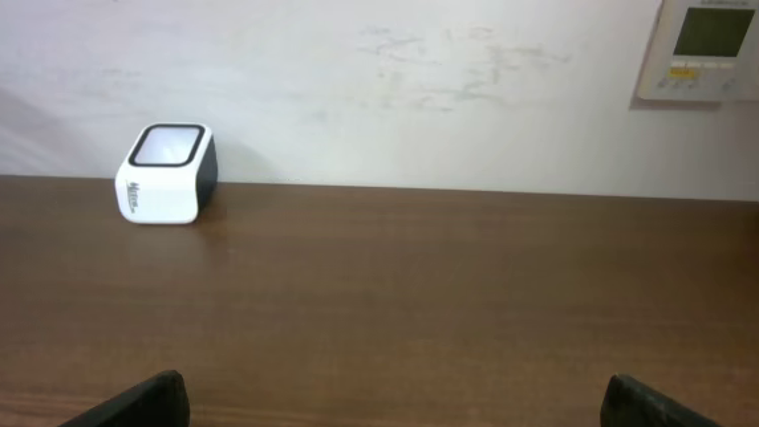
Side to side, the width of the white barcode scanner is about twelve centimetres.
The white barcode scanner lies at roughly forty-eight centimetres from the camera.
